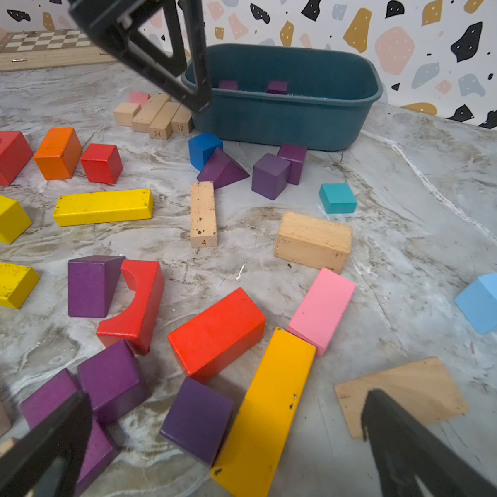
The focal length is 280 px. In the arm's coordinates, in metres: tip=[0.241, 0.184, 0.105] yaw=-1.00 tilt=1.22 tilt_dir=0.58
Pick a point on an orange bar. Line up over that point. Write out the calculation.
Orange bar: at (267, 408)
Where the gripper would land: (232, 451)
Gap right in the picture ~ 0.021 m
Gap up in the picture ~ 0.020 m
Picture right, in the arm's axes = (cos(yaw), sin(yaw)) = (cos(-1.00), sin(-1.00)) = (0.540, -0.841)
Picture up, in the arm's axes = (-sin(yaw), cos(yaw)) = (0.841, 0.540)
Move = gap right * picture right + gap up * picture up = 0.021 * (0.540, -0.841) + 0.020 * (0.841, 0.540) = (0.028, -0.007) m
Goal = tip + move = (0.241, 0.184) + (0.028, -0.007) = (0.269, 0.177) m
Length of the move = sqrt(0.028**2 + (-0.007)**2) = 0.029 m
Lined up before the move (within 0.02 m)? 0.029 >= 0.02, so no
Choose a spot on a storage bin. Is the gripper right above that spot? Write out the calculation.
Storage bin: at (285, 116)
Where the gripper would land: (232, 451)
Gap right in the picture ~ 0.060 m
Gap up in the picture ~ 0.286 m
Picture right, in the arm's axes = (cos(yaw), sin(yaw)) = (cos(-1.00), sin(-1.00)) = (0.540, -0.841)
Picture up, in the arm's axes = (-sin(yaw), cos(yaw)) = (0.841, 0.540)
Move = gap right * picture right + gap up * picture up = 0.060 * (0.540, -0.841) + 0.286 * (0.841, 0.540) = (0.273, 0.104) m
Goal = tip + move = (0.241, 0.184) + (0.273, 0.104) = (0.514, 0.288) m
Length of the move = sqrt(0.273**2 + 0.104**2) = 0.292 m
Lined up (within 0.02 m)? 0.292 >= 0.02, so no
